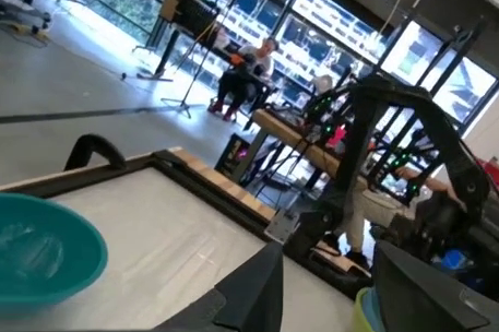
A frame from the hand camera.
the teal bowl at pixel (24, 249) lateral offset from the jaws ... left 31 centimetres
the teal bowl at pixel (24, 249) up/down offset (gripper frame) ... down 13 centimetres
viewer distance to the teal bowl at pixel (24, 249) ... 38 centimetres
